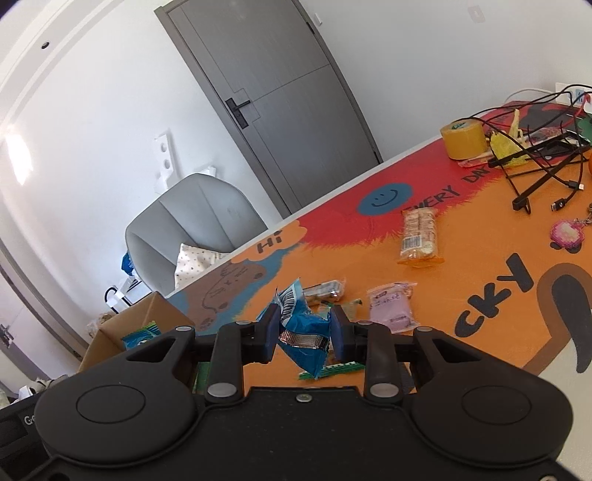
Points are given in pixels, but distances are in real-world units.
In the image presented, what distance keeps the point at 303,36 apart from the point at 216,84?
0.685m

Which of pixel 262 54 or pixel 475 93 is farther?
pixel 262 54

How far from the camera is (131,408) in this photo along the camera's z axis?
0.043 m

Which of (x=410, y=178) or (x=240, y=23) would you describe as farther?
(x=240, y=23)

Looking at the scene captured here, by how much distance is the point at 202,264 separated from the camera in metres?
0.887

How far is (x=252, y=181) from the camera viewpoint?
190.8 cm

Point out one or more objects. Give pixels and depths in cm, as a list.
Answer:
- pink packet [392, 307]: 22.6 cm
- small blue packet [303, 339]: 13.2 cm
- mat [481, 266]: 23.4 cm
- cracker pack [420, 237]: 27.9 cm
- dark bar [326, 289]: 29.8 cm

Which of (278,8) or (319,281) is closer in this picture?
(319,281)

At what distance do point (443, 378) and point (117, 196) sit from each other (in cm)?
224.6

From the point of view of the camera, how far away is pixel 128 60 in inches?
51.79

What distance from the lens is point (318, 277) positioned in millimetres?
356

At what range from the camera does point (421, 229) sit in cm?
28.9

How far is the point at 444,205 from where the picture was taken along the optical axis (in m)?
0.339

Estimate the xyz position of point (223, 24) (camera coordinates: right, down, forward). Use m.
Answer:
(-0.544, -1.471, 1.362)

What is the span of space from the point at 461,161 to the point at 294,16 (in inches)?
70.27

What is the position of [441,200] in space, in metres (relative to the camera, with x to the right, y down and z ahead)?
(0.193, -0.061, 0.350)

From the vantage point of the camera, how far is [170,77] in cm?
146.0
